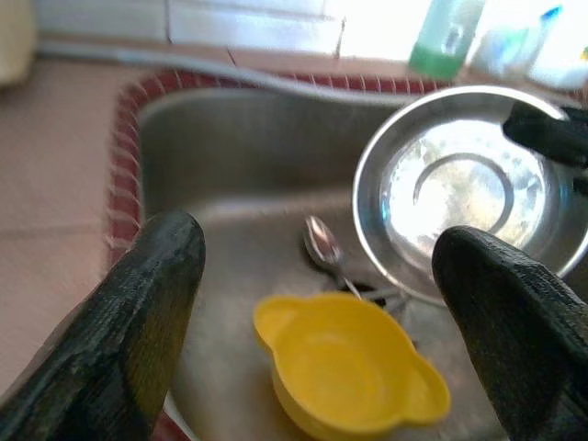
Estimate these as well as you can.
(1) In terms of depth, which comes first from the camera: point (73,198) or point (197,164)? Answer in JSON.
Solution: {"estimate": "point (73,198)"}
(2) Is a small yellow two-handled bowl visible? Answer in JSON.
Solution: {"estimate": true}
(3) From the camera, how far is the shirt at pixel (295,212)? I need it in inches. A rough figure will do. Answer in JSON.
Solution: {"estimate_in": null}
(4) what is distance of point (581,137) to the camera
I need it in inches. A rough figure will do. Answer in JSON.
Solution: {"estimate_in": 9}
